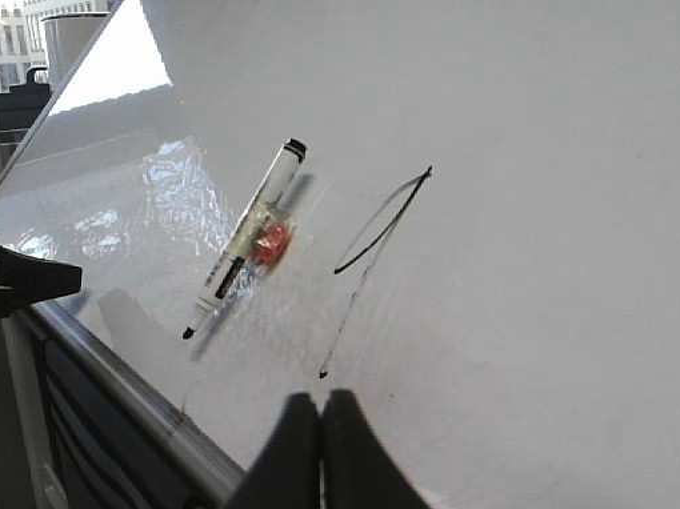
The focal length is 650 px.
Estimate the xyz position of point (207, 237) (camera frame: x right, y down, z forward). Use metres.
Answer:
(-0.096, -0.012, 0.469)

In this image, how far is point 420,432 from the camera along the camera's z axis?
277 millimetres

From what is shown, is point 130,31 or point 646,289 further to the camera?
point 130,31

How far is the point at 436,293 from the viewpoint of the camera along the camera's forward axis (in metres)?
0.307

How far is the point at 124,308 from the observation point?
0.502 metres

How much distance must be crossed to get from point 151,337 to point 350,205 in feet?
0.593

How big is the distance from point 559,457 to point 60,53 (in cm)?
107.6

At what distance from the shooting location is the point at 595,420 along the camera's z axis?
0.234 meters

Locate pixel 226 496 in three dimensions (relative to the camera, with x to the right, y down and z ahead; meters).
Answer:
(-0.057, 0.121, 0.324)

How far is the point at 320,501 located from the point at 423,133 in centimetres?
29.8

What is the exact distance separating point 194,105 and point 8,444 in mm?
684

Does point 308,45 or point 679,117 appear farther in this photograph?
point 308,45

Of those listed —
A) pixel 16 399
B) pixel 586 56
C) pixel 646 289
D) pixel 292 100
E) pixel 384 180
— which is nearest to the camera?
pixel 646 289

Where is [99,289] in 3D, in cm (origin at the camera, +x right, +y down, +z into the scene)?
(-20.4, 3.0, 54.8)

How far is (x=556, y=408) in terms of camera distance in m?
0.244

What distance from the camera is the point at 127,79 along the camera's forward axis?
736mm

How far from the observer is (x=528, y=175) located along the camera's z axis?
0.305m

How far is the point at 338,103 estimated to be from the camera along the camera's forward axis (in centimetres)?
43.7

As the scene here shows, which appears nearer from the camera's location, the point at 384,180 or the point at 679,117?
the point at 679,117

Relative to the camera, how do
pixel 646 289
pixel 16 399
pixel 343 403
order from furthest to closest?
1. pixel 16 399
2. pixel 646 289
3. pixel 343 403

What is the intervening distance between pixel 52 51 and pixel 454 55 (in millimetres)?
917

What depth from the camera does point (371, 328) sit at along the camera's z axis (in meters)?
0.324

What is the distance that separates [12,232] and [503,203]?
2.140 feet
